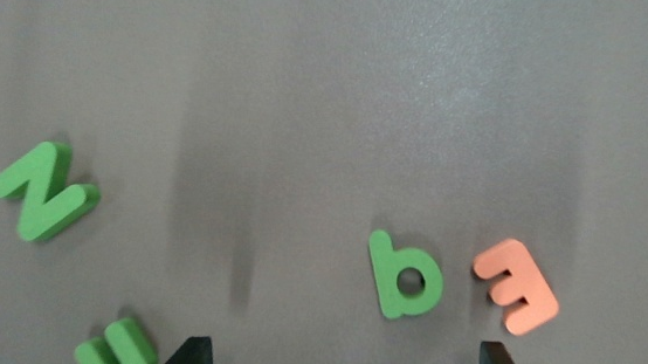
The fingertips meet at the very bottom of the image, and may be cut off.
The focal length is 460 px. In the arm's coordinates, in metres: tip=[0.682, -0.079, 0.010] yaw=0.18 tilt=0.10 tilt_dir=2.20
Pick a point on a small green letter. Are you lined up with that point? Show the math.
Small green letter: at (388, 262)
Where the gripper would land: (350, 350)
Error right in the image ≈ 0.015 m
Error up in the image ≈ 0.035 m
Image right, in the arm's axes = (cos(yaw), sin(yaw)) = (cos(0.18), sin(0.18)) = (0.984, 0.179)
Image up, in the arm's axes = (-sin(yaw), cos(yaw)) = (-0.179, 0.984)
Move = error right * image right + error up * image up = 0.015 * (0.984, 0.179) + 0.035 * (-0.179, 0.984) = (0.008, 0.037) m
Target = tip + move = (0.682, -0.079) + (0.008, 0.037) = (0.690, -0.042) m
Length of the move = sqrt(0.008^2 + 0.037^2) = 0.038 m
Lined up (within 0.02 m)? 0.038 >= 0.02, so no
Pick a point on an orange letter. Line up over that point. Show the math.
Orange letter: at (508, 256)
Where the gripper would land: (350, 350)
Error right in the image ≈ 0.060 m
Error up in the image ≈ 0.037 m
Image right, in the arm's axes = (cos(yaw), sin(yaw)) = (cos(0.18), sin(0.18)) = (0.984, 0.179)
Image up, in the arm's axes = (-sin(yaw), cos(yaw)) = (-0.179, 0.984)
Move = error right * image right + error up * image up = 0.060 * (0.984, 0.179) + 0.037 * (-0.179, 0.984) = (0.052, 0.047) m
Target = tip + move = (0.682, -0.079) + (0.052, 0.047) = (0.734, -0.032) m
Length of the move = sqrt(0.052^2 + 0.047^2) = 0.070 m
Lined up before moving (within 0.02 m)? 0.070 >= 0.02, so no
